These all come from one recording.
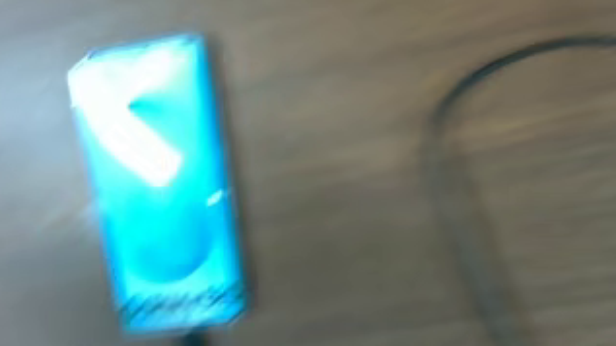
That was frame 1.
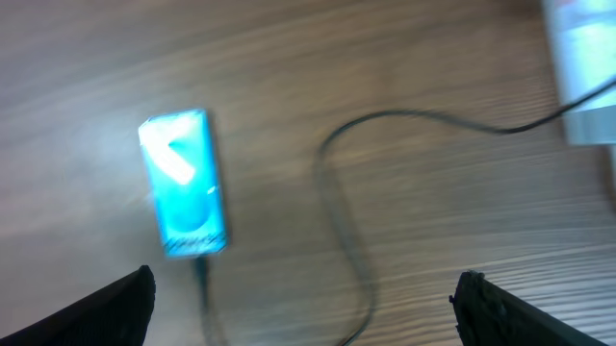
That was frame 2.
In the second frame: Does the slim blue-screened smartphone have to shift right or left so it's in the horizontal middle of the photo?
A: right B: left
A

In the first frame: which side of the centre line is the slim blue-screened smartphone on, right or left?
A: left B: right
A

